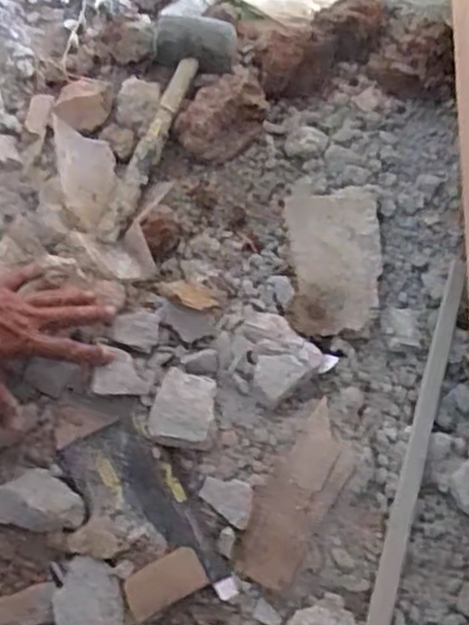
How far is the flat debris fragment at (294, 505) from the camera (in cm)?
67.6
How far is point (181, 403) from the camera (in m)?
0.69
